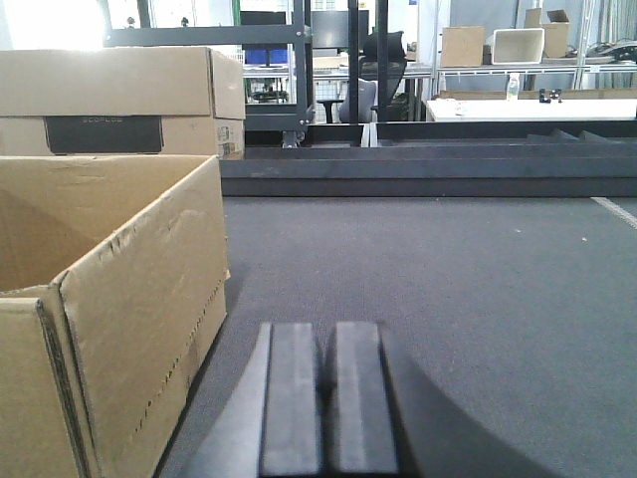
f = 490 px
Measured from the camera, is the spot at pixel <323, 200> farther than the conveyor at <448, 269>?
Yes
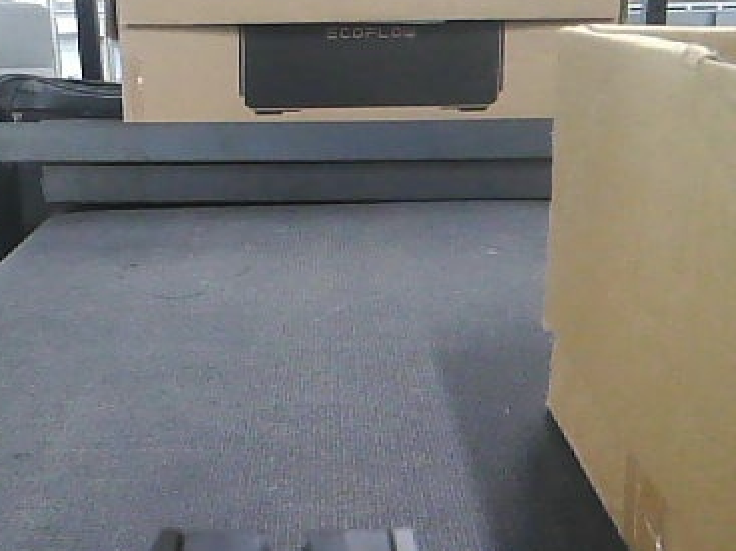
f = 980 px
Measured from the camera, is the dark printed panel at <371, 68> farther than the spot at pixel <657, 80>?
Yes
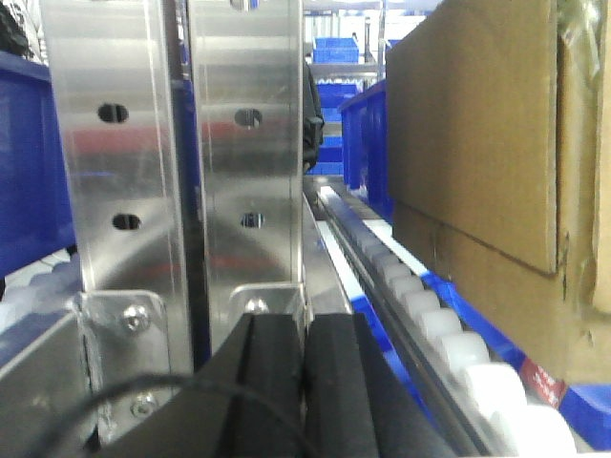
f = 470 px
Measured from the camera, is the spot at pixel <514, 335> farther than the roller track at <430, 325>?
No
